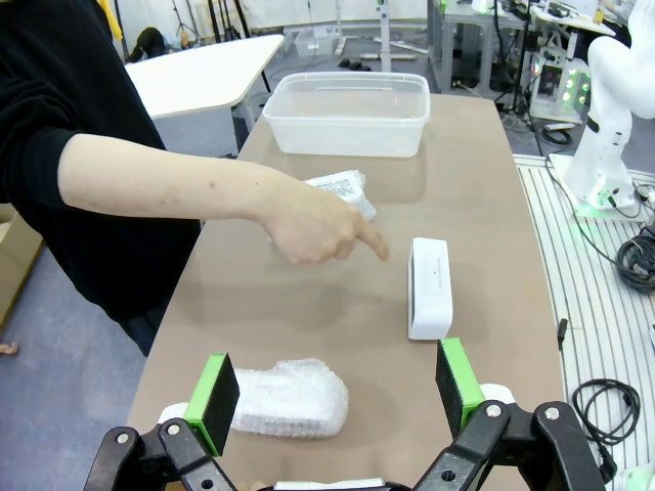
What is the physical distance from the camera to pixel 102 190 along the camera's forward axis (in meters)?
0.354

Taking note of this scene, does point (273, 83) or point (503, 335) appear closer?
point (503, 335)

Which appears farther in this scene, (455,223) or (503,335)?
(455,223)

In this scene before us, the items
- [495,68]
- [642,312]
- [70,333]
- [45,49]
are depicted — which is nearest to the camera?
[45,49]

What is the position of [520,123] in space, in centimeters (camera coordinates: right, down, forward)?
(131.3, -88.9, 224.3)

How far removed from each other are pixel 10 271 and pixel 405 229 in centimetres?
238.0

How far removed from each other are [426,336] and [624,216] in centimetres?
68.0

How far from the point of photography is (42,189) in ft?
1.167

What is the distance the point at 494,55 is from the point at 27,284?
3.588 metres

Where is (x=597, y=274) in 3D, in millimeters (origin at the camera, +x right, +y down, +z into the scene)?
(577, 50, 661)

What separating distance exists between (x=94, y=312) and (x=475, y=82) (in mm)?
2875

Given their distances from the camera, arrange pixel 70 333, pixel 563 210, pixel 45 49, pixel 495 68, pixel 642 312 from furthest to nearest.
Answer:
1. pixel 495 68
2. pixel 70 333
3. pixel 563 210
4. pixel 642 312
5. pixel 45 49

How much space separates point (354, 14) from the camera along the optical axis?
371.6cm

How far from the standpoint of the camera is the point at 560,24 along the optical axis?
1902 mm

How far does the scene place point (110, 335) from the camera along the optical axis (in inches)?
62.96

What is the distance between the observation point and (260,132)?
0.839m

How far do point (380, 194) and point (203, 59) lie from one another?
1.033m

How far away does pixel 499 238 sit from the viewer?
582mm

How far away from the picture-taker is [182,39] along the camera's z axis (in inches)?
146.16

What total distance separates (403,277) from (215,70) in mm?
1031

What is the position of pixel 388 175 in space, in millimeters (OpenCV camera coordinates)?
(111, -147, 701)

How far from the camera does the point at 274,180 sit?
380mm

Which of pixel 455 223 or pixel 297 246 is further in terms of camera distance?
pixel 455 223
